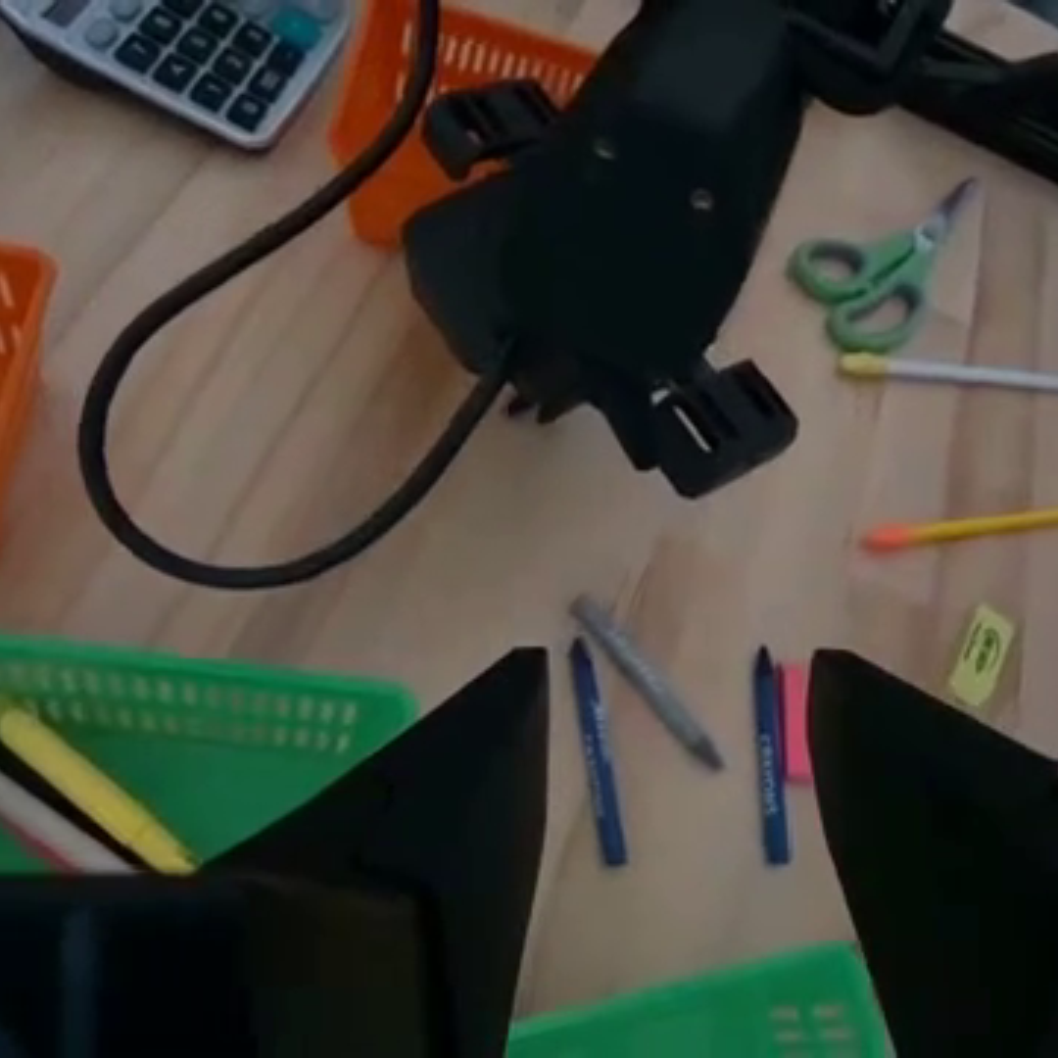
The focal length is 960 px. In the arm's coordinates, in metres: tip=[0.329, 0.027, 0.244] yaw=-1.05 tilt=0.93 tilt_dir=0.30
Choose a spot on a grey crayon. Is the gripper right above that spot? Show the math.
Grey crayon: at (650, 686)
Where the gripper would land: (426, 972)
Gap right in the image: about 0.078 m
Gap up in the image: about 0.108 m
Image right, in the arm's axes = (cos(yaw), sin(yaw)) = (cos(-1.05), sin(-1.05)) = (0.498, -0.867)
Image up, in the arm's axes = (-sin(yaw), cos(yaw)) = (0.867, 0.498)
Move = gap right * image right + gap up * image up = 0.078 * (0.498, -0.867) + 0.108 * (0.867, 0.498) = (0.132, -0.014) m
Target = tip + move = (0.329, 0.027) + (0.132, -0.014) = (0.461, 0.013) m
Length of the move = sqrt(0.132^2 + (-0.014)^2) = 0.133 m
Lined up (within 0.02 m)? 0.133 >= 0.02, so no
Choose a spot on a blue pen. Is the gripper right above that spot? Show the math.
Blue pen: at (592, 718)
Where the gripper would land: (426, 972)
Gap right in the image: about 0.055 m
Gap up in the image: about 0.092 m
Image right, in the arm's axes = (cos(yaw), sin(yaw)) = (cos(-1.05), sin(-1.05)) = (0.498, -0.867)
Image up, in the arm's axes = (-sin(yaw), cos(yaw)) = (0.867, 0.498)
Move = gap right * image right + gap up * image up = 0.055 * (0.498, -0.867) + 0.092 * (0.867, 0.498) = (0.107, -0.002) m
Target = tip + move = (0.329, 0.027) + (0.107, -0.002) = (0.436, 0.025) m
Length of the move = sqrt(0.107^2 + (-0.002)^2) = 0.107 m
Lined up (within 0.02 m)? 0.107 >= 0.02, so no
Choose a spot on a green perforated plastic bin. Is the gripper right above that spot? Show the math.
Green perforated plastic bin: at (221, 736)
Where the gripper would land: (426, 972)
Gap right in the image: about -0.077 m
Gap up in the image: about 0.068 m
Image right, in the arm's axes = (cos(yaw), sin(yaw)) = (cos(-1.05), sin(-1.05)) = (0.498, -0.867)
Image up, in the arm's axes = (-sin(yaw), cos(yaw)) = (0.867, 0.498)
Move = gap right * image right + gap up * image up = -0.077 * (0.498, -0.867) + 0.068 * (0.867, 0.498) = (0.021, 0.101) m
Target = tip + move = (0.329, 0.027) + (0.021, 0.101) = (0.350, 0.128) m
Length of the move = sqrt(0.021^2 + 0.101^2) = 0.103 m
Lined up (within 0.02 m)? 0.103 >= 0.02, so no
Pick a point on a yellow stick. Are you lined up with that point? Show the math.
Yellow stick: at (906, 533)
Where the gripper would land: (426, 972)
Gap right in the image: about 0.207 m
Gap up in the image: about 0.198 m
Image right, in the arm's axes = (cos(yaw), sin(yaw)) = (cos(-1.05), sin(-1.05)) = (0.498, -0.867)
Image up, in the arm's axes = (-sin(yaw), cos(yaw)) = (0.867, 0.498)
Move = gap right * image right + gap up * image up = 0.207 * (0.498, -0.867) + 0.198 * (0.867, 0.498) = (0.275, -0.081) m
Target = tip + move = (0.329, 0.027) + (0.275, -0.081) = (0.604, -0.054) m
Length of the move = sqrt(0.275^2 + (-0.081)^2) = 0.287 m
Lined up (within 0.02 m)? 0.287 >= 0.02, so no
